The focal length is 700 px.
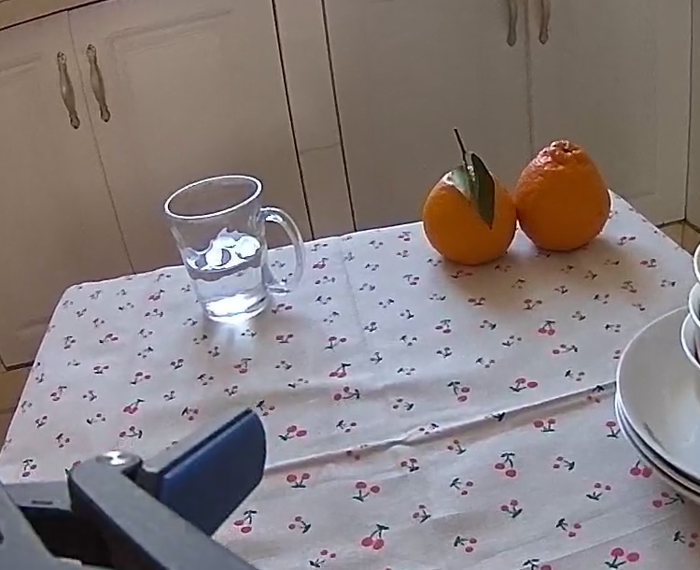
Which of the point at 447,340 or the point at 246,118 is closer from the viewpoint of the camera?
the point at 447,340

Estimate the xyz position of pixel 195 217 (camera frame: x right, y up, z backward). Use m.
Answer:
(-0.127, 0.054, -0.559)

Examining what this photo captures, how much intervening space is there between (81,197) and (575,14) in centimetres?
101.6

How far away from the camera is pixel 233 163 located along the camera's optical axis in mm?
1288

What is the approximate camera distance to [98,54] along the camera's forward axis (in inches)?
45.33

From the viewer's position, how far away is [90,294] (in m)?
0.641

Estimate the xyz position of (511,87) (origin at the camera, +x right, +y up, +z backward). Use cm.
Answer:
(30.4, 38.3, -128.3)

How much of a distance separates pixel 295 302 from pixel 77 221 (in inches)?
34.66

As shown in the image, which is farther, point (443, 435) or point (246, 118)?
point (246, 118)

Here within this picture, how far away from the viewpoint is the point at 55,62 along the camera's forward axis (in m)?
1.143

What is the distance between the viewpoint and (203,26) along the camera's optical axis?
3.799ft

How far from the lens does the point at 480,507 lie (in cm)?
35.5

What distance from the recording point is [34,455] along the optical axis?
44.5cm

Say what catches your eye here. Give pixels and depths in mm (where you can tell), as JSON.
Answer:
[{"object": "glass mug", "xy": [229, 245]}, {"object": "cherry-print tablecloth", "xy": [359, 362], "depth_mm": 487}]

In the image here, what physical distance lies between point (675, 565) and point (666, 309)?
0.774 ft

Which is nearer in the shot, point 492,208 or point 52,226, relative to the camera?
point 492,208

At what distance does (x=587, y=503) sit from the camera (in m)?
0.342

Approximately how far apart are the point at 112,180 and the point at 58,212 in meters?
0.133
